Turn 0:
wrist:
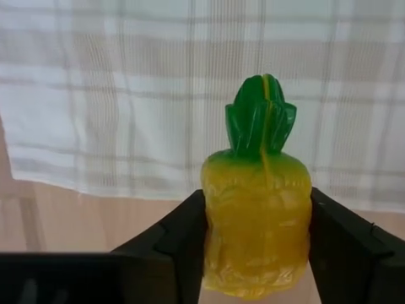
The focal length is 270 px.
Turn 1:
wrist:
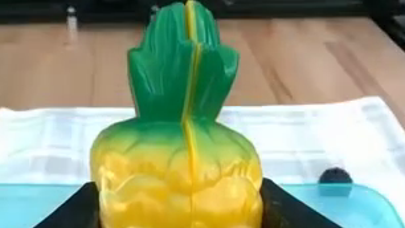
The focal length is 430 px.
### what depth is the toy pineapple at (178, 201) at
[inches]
3 inches

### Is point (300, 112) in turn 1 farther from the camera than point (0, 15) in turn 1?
no

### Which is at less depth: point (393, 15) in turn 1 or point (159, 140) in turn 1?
point (159, 140) in turn 1

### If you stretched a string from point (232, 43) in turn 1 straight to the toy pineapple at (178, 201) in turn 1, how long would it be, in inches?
19 inches

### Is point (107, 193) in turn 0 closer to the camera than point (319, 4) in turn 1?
yes

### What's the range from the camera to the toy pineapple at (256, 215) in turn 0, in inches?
3 inches

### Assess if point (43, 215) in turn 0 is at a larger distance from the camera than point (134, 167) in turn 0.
yes

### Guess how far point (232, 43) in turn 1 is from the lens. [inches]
21 inches

